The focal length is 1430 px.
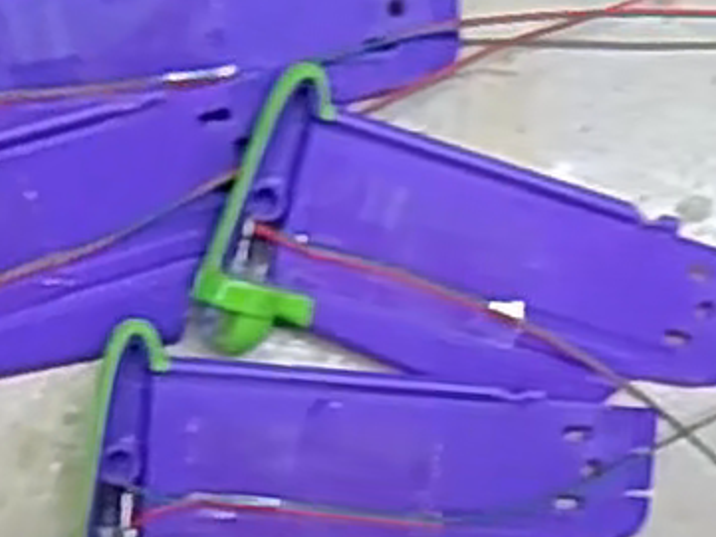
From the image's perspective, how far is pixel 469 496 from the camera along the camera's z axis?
0.227m

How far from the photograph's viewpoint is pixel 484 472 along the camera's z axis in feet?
0.745

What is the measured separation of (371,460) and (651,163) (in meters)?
0.071

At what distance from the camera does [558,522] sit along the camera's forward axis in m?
0.231

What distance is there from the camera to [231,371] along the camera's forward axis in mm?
218

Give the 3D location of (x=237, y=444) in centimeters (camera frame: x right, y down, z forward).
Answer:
(-1.9, 2.7, 21.9)

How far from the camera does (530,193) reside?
0.227 meters

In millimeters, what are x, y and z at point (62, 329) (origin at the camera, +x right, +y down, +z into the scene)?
(-46, 9, 219)

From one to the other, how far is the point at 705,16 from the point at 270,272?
0.297ft

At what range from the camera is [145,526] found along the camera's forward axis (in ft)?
0.705

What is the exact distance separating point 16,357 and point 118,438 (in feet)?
0.068

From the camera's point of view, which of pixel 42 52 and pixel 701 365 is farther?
pixel 701 365

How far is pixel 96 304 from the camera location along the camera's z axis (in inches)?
8.64

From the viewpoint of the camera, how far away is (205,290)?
21.6 centimetres

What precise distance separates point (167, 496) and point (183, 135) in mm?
55

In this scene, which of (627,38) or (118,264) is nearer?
(118,264)

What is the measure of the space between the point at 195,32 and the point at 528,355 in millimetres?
74

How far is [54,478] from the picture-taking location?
22.1 centimetres

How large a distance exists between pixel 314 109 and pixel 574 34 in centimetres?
5.1

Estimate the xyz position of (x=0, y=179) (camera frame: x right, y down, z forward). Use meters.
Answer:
(-0.053, -0.013, 0.211)
